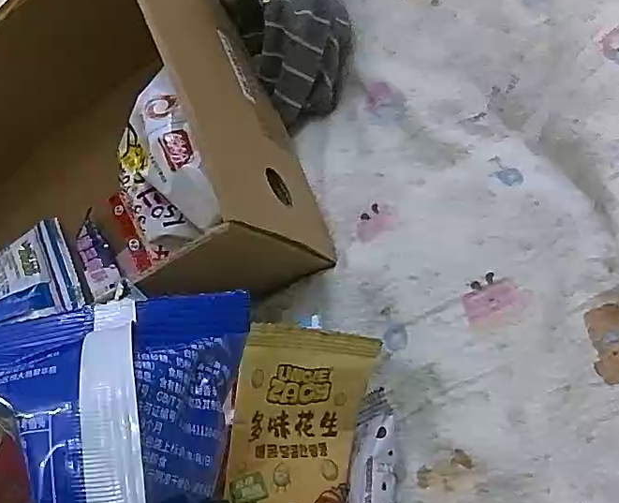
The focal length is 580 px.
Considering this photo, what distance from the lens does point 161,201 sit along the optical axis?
10.30 inches

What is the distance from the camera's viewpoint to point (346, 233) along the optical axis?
0.878 feet

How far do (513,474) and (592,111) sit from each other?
0.143m

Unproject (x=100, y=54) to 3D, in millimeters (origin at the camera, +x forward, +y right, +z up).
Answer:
(325, -118, 125)

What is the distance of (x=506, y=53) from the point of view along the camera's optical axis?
0.819 feet

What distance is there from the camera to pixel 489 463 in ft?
0.598

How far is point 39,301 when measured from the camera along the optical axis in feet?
1.042

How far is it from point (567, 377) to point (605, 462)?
0.032m

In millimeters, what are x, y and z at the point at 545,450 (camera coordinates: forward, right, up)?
(176, 84, -60)

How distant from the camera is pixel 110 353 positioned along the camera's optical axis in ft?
0.313

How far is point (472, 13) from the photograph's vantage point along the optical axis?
0.871ft

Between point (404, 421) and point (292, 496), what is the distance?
0.168ft

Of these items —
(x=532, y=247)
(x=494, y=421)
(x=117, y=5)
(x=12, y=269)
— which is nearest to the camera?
(x=494, y=421)

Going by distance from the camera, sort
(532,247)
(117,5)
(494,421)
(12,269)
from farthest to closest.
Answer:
(12,269) > (117,5) > (532,247) > (494,421)

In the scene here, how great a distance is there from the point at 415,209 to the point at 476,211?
0.094 ft

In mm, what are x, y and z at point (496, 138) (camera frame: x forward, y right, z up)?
(245, 85, 52)

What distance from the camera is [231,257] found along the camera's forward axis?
21.3 cm

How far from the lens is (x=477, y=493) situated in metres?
0.179

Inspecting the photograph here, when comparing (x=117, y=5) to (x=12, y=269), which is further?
(x=12, y=269)

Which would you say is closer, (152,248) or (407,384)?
(407,384)

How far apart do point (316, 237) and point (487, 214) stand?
76 mm

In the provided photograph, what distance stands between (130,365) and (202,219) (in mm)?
154

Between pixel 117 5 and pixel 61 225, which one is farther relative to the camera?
pixel 61 225
